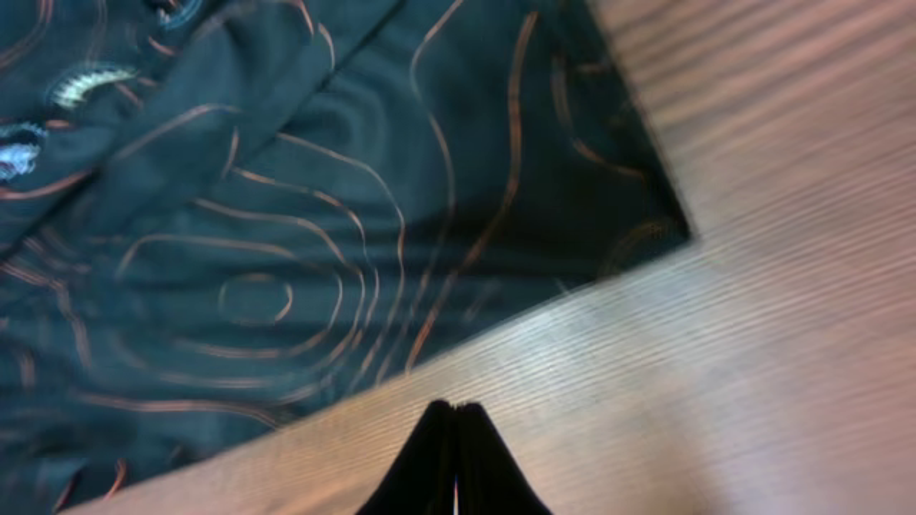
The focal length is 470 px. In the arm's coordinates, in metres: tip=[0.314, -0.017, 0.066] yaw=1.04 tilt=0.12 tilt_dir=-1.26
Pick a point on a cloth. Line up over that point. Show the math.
Cloth: at (319, 178)
Going straight down, the gripper lands at: (473, 248)
Gap right in the image: about -0.052 m
Gap up in the image: about 0.023 m
Image right, in the arm's axes = (cos(yaw), sin(yaw)) = (cos(1.04), sin(1.04)) = (0.506, 0.862)
Image up, in the arm's axes = (-sin(yaw), cos(yaw)) = (-0.862, 0.506)
Move = gap right * image right + gap up * image up = -0.052 * (0.506, 0.862) + 0.023 * (-0.862, 0.506) = (-0.046, -0.033) m
Target = tip + move = (0.314, -0.017) + (-0.046, -0.033) = (0.268, -0.050) m
Distance to move = sqrt((-0.046)^2 + (-0.033)^2) = 0.057 m
Lined up to begin with (within 0.02 m)? 0.057 >= 0.02, so no
